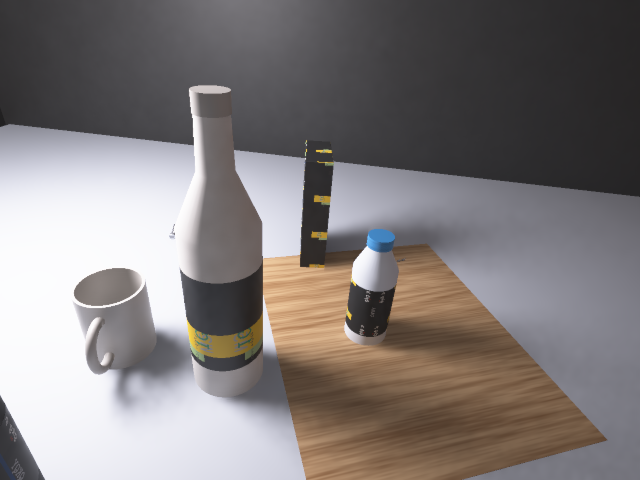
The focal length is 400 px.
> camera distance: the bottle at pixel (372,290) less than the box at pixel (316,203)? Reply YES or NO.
YES
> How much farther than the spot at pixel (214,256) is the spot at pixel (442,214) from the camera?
Seen from the camera, the spot at pixel (442,214) lies further off than the spot at pixel (214,256) by about 50.0 cm.
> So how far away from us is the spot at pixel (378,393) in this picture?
The spot at pixel (378,393) lies at roughly 43.4 cm from the camera.
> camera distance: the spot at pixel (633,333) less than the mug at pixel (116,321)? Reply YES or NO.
NO
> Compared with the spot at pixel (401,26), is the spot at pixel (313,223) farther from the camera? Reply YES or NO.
NO
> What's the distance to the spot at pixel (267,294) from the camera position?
The camera is separated from the spot at pixel (267,294) by 56.5 cm.
